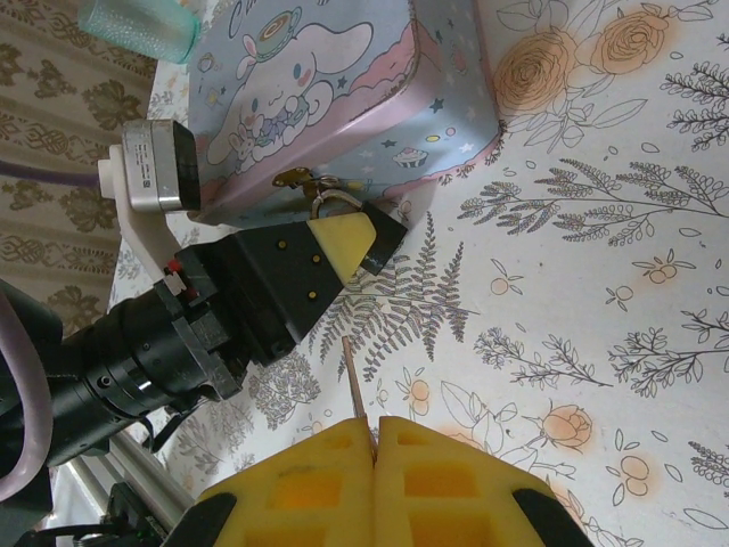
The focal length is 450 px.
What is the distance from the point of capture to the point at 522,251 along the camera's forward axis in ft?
0.663

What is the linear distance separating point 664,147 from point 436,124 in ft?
0.291

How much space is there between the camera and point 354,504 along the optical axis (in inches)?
2.40

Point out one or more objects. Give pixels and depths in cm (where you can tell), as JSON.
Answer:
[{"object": "key", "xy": [353, 382]}, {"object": "teal cup", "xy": [137, 25], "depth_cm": 43.7}, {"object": "gold hasp", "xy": [299, 179], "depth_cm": 22.5}, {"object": "pastel box", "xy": [341, 80], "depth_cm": 19.0}, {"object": "padlock", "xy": [332, 203], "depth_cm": 23.6}]

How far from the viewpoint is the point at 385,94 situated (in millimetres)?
171

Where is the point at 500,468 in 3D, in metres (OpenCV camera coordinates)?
(0.021, 0.031, 0.069)

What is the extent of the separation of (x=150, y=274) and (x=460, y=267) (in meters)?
0.148

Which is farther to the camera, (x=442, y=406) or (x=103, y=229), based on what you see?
(x=103, y=229)

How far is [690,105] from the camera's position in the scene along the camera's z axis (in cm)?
16.6

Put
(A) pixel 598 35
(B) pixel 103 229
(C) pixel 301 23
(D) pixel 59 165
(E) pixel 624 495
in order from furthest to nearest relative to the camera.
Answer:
(B) pixel 103 229
(D) pixel 59 165
(C) pixel 301 23
(A) pixel 598 35
(E) pixel 624 495

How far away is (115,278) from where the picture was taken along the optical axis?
544 mm

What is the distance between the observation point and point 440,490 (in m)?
0.073

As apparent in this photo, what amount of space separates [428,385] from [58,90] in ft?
1.991

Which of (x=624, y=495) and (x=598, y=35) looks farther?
(x=598, y=35)

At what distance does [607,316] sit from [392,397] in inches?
4.52

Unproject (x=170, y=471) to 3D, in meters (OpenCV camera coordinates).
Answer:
(-0.174, 0.174, 0.387)

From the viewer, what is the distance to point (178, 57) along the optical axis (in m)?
0.488

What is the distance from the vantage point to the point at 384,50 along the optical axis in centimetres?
17.5
